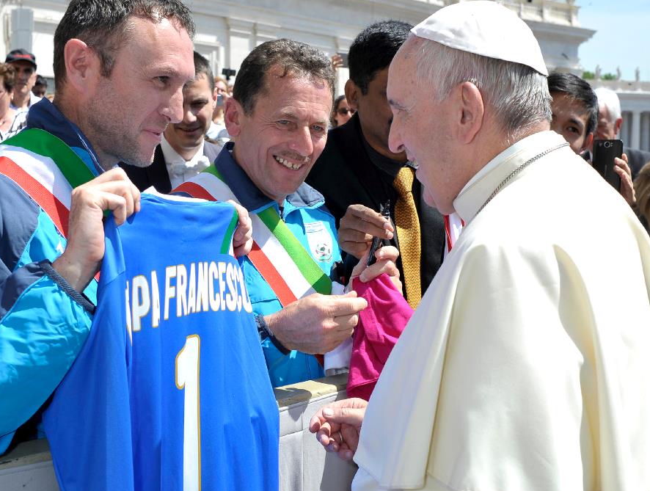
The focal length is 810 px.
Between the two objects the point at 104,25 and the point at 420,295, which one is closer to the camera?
the point at 104,25

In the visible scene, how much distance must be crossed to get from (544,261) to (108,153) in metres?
1.48

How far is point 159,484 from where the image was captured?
6.90ft

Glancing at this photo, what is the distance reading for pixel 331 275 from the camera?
327 centimetres

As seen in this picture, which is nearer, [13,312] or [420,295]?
[13,312]

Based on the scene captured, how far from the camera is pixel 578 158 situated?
198 cm

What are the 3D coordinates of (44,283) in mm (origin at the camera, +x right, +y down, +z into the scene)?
(-658, 90, 1881)

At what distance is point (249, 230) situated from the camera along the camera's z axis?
2502 millimetres

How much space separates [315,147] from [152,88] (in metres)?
0.82

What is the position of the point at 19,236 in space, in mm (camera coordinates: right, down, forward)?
(-792, -23, 2079)

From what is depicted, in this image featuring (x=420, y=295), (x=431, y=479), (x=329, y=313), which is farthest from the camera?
(x=420, y=295)

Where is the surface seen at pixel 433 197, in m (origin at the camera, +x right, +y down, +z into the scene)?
(0.28, -0.13, 2.10)

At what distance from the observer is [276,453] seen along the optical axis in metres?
2.37

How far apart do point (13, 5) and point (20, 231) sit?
2286cm

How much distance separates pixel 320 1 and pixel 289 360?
31.3 m

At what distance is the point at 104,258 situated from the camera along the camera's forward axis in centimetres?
197

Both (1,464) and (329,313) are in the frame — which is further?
(329,313)

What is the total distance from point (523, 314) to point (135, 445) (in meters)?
1.06

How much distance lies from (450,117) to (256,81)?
54.2 inches

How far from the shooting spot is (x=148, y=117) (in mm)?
2553

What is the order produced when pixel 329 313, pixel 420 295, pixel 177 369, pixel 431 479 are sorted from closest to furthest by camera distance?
pixel 431 479 → pixel 177 369 → pixel 329 313 → pixel 420 295

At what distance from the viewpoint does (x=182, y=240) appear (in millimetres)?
2258

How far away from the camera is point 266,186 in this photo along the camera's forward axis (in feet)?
10.2
